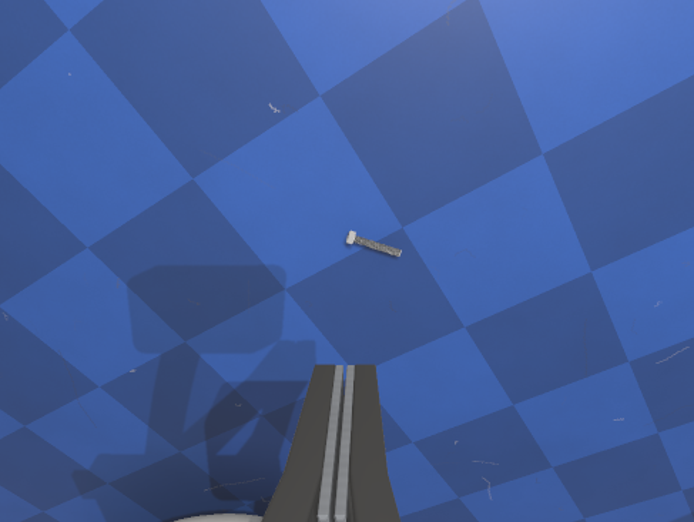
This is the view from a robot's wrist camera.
measured depth of the bolt near (372, 244): 6 inches
range to pixel (476, 357): 7 inches
camera-nearest of pixel (636, 187) and pixel (224, 454): Pixel (636, 187)
camera proximity pixel (475, 315) vs pixel (456, 431): Pixel (475, 315)
pixel (630, 425) camera distance: 7 inches
pixel (215, 341) camera depth: 7 inches
estimated 3D distance, the bolt near (372, 244) to pixel (475, 315): 2 inches
